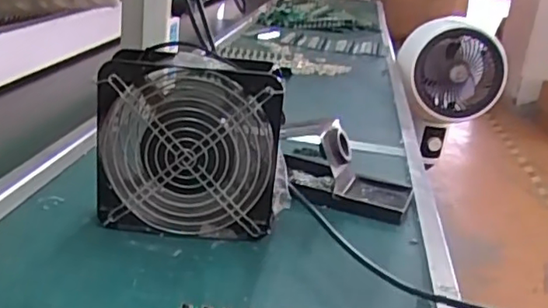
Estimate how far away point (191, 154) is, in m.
0.503
